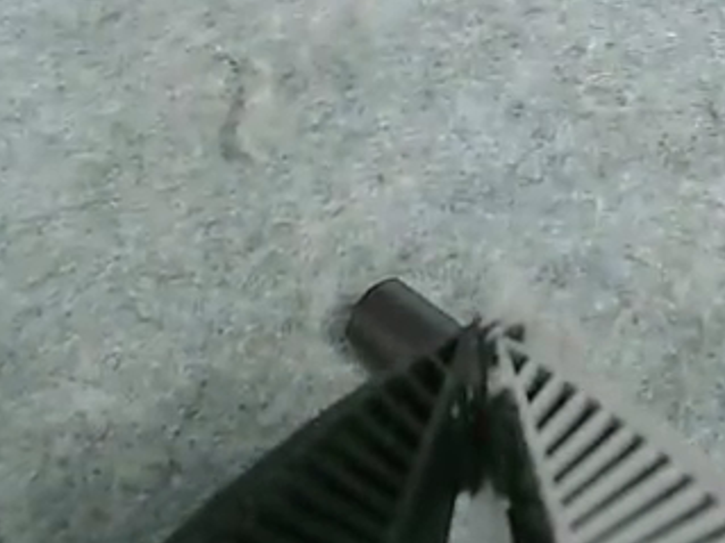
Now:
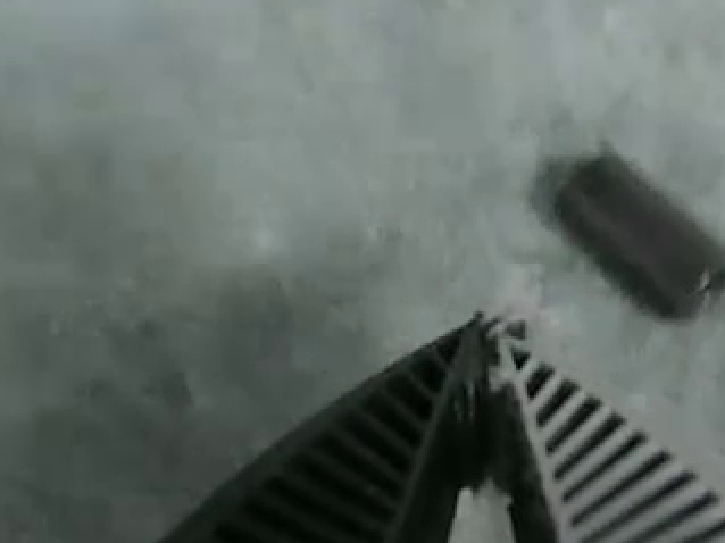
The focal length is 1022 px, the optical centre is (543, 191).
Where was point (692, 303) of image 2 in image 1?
hidden
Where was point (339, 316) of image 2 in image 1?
[145, 447]
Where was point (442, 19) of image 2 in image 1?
[253, 186]
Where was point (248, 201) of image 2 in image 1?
[62, 353]
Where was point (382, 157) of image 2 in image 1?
[193, 305]
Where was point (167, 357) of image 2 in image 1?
out of view
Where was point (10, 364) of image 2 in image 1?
out of view
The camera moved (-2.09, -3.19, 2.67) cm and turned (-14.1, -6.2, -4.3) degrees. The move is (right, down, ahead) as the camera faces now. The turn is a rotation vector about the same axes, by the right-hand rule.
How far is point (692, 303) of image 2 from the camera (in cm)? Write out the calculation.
In image 1: hidden, so can't triangulate
Depth by eye ~ 18.7 cm
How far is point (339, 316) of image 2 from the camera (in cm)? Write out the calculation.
In image 1: (145, 447)
Lens distortion: small
With the camera's turn undone = (145, 447) rotated by (14.1, 6.2, 4.3) degrees = (269, 162)
Disparity in y = 162 - 316 = -154 px
Pixels from centre = 162 - 191 = -29 px
Depth = (focal length * move down - pixels from centre * move ahead) / disparity = (1022 * (-3.19) - (-29) * 2.67) / (-154) = (-3260.18 - (-77.43)) / (-154) = -3182.75 / (-154) = 20.7 cm
